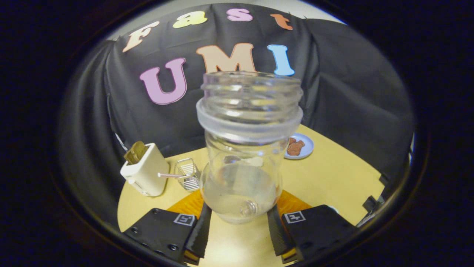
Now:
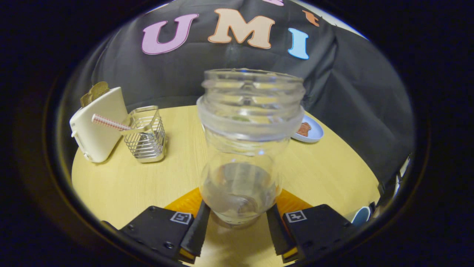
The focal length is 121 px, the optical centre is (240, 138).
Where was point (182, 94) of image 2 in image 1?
[199, 134]
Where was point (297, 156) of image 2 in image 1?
[291, 171]
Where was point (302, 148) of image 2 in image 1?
[295, 164]
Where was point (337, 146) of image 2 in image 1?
[330, 153]
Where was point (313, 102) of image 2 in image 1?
[311, 113]
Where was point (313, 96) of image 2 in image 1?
[310, 107]
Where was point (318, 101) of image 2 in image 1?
[315, 110]
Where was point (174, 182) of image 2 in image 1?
hidden
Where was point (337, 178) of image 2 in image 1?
[325, 182]
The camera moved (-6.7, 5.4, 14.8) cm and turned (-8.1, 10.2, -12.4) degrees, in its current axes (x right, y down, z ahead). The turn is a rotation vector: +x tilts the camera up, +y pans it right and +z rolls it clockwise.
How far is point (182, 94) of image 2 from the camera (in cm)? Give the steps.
In image 1: (199, 134)
Lens distortion: too large to triangulate
Depth ≈ 51.1 cm
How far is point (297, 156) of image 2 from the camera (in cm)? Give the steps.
In image 1: (291, 171)
Lens distortion: too large to triangulate
Depth ≈ 28.6 cm
